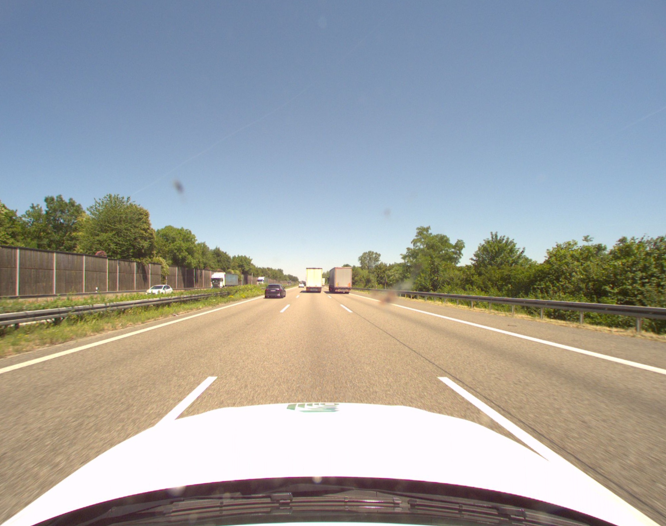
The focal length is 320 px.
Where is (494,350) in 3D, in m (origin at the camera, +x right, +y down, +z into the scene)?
(3.57, 1.94, 7.40)

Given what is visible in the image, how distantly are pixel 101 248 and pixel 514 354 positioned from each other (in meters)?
52.8

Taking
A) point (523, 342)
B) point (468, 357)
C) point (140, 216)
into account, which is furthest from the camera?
point (140, 216)

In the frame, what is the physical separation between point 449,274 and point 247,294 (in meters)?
21.7

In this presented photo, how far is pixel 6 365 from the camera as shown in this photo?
5.73 meters

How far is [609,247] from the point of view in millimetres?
20026

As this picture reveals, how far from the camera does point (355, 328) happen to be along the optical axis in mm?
10794

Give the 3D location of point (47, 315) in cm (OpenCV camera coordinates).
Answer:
(-876, 158, 915)

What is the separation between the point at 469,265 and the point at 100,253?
45463 mm

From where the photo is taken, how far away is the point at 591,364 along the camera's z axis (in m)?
6.18

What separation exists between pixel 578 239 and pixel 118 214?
55.4m

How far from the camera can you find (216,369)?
547cm

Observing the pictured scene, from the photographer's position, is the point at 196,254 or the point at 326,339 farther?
the point at 196,254

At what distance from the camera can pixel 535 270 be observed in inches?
814

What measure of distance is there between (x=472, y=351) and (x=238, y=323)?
8431 millimetres

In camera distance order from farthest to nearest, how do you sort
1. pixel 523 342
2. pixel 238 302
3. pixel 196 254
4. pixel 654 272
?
pixel 196 254 > pixel 238 302 > pixel 654 272 > pixel 523 342

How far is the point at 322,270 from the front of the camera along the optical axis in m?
50.5

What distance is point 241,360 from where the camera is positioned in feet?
20.2

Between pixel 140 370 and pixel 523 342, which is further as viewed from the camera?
pixel 523 342

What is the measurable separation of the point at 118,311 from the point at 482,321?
48.8ft

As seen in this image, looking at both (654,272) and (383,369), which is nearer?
(383,369)

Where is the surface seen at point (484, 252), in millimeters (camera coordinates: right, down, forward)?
(13408, -821, 30104)

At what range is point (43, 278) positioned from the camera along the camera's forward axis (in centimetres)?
3185
